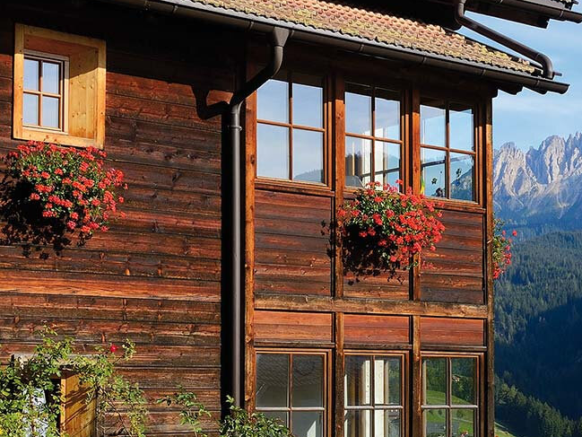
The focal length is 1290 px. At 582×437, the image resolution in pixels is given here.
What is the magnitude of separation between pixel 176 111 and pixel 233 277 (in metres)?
1.60

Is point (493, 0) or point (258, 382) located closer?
point (258, 382)

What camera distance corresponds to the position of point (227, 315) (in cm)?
1196

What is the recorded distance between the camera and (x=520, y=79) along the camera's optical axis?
13860 mm

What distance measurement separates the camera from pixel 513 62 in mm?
14053

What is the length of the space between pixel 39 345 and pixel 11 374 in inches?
21.7

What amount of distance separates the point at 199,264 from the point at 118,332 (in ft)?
3.43

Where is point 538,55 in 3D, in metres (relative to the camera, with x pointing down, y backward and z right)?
(-1.84, -14.50, 2.79)

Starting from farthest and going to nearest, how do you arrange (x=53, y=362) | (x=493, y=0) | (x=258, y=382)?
(x=493, y=0) > (x=258, y=382) > (x=53, y=362)

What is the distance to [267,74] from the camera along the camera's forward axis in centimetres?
1187

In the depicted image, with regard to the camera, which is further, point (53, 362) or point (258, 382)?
point (258, 382)

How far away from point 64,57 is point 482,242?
512 centimetres

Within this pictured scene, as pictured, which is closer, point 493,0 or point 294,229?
point 294,229

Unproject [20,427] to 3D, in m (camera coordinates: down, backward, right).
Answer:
(1.64, -10.12, -2.11)

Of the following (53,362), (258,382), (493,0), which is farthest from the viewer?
(493,0)

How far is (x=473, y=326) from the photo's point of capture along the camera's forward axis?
14012mm

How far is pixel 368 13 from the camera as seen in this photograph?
46.4 ft

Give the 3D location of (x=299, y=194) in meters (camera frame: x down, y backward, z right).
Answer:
(-0.23, -12.68, 0.08)

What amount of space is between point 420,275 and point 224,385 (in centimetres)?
271

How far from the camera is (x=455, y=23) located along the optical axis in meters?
15.0

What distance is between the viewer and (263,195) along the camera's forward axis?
1243 centimetres

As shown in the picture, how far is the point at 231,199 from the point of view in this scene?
12.0 metres

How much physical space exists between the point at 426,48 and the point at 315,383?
11.7 feet
